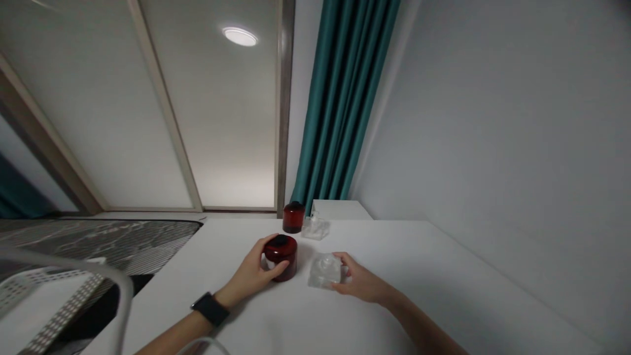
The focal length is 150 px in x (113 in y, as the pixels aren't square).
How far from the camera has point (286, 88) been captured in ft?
3.273

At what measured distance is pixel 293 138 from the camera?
1153 millimetres

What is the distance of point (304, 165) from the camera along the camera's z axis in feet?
3.966

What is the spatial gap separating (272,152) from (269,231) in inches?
44.67

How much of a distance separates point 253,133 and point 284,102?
0.677m

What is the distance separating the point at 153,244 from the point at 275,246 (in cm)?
70.2

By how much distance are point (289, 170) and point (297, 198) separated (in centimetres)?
34.0

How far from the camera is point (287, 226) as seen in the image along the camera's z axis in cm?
52.7

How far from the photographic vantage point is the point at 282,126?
1120mm

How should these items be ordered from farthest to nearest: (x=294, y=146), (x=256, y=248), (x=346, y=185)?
(x=346, y=185) > (x=294, y=146) > (x=256, y=248)

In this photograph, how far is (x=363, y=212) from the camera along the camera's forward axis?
1.357 m

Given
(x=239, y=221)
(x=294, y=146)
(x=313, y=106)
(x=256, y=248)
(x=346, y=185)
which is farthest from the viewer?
(x=239, y=221)

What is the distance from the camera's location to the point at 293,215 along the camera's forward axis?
1.675ft

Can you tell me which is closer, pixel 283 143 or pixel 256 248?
pixel 256 248

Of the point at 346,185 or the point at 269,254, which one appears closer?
the point at 269,254

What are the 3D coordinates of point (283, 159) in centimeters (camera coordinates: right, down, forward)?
(-26.3, -22.6, 127.8)

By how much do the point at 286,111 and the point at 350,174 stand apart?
30.46 inches

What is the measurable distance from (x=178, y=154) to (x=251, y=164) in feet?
2.061

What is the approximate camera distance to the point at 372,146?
4.069ft

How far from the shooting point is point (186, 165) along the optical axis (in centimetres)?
141.4

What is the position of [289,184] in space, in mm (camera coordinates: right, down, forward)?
(-229, 61, 1407)

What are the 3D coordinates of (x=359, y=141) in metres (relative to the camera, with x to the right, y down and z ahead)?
(0.319, -0.374, 1.123)

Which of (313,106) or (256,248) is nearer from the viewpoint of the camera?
(256,248)
